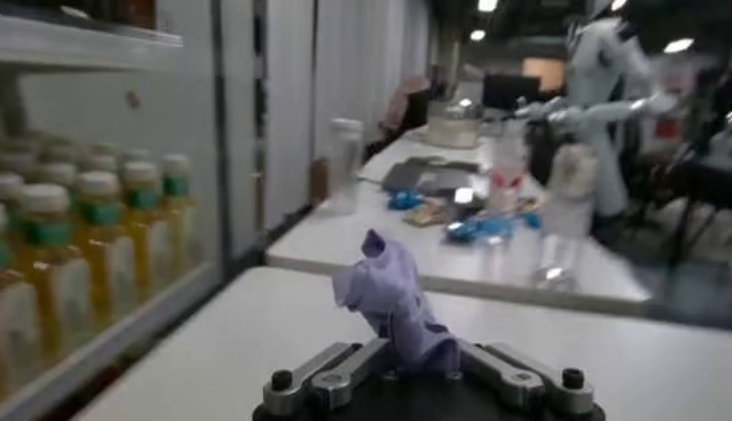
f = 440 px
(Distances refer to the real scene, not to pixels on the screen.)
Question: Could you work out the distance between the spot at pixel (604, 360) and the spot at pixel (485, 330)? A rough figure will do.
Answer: 13cm

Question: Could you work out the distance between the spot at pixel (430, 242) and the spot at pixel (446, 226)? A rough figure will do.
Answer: 9cm

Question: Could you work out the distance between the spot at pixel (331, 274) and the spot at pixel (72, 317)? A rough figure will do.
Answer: 33cm

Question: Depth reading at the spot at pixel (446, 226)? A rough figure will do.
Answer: 87cm

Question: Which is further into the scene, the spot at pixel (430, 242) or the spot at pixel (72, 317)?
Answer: the spot at pixel (430, 242)

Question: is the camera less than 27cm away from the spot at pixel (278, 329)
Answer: no

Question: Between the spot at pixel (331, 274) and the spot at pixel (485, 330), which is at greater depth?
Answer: the spot at pixel (331, 274)

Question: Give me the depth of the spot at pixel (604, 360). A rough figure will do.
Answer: 47cm

